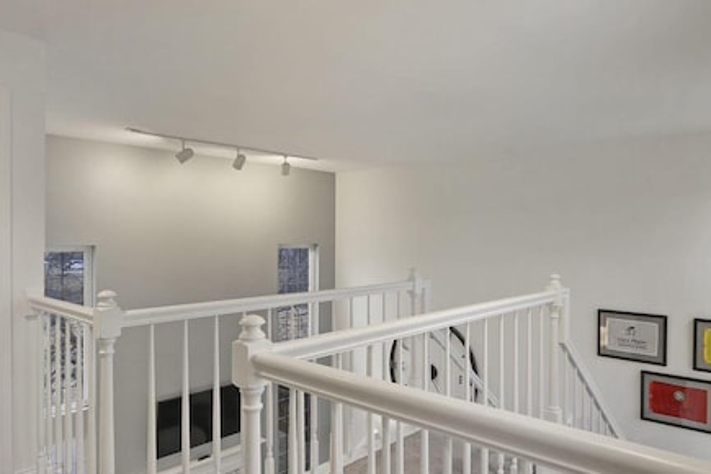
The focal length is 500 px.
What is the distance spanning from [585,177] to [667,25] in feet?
8.67

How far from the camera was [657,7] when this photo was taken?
1869 mm

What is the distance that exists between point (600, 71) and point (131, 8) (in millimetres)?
2318

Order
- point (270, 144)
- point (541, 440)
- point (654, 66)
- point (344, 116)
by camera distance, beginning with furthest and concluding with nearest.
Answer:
point (270, 144)
point (344, 116)
point (654, 66)
point (541, 440)

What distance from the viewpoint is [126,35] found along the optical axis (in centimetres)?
238

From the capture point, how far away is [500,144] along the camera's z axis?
4.56 meters

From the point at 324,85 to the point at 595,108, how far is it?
1.88 metres

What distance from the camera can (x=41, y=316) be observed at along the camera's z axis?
250 cm

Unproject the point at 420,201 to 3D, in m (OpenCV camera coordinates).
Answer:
(0.80, -0.43, 5.85)

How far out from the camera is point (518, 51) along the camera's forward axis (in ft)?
7.78

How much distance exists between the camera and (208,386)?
5.70 meters

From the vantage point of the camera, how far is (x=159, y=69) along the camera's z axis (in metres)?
2.84

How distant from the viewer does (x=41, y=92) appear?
101 inches

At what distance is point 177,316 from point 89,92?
190cm

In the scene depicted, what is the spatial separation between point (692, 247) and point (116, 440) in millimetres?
5557

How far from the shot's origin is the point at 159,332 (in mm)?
5304

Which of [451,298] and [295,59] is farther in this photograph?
[451,298]

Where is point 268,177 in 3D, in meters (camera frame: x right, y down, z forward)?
(-1.03, -0.74, 6.19)

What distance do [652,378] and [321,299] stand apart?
3166 millimetres

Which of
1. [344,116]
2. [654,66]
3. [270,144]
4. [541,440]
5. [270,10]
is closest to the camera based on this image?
[541,440]

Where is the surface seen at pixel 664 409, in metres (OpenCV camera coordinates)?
(2.65, 1.48, 4.05)

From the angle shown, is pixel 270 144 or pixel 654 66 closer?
pixel 654 66
